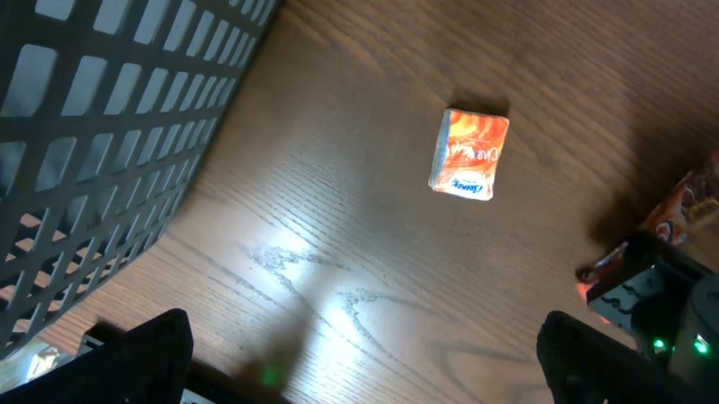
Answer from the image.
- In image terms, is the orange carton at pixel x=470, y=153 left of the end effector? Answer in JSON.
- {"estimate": false}
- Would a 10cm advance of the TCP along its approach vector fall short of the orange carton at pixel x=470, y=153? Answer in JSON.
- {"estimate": true}
